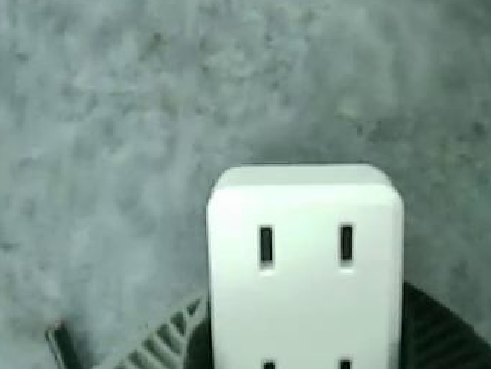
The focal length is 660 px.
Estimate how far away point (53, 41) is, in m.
0.127
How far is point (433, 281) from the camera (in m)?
0.148
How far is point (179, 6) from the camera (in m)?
0.128
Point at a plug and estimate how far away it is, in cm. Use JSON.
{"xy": [302, 237], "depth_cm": 10.3}
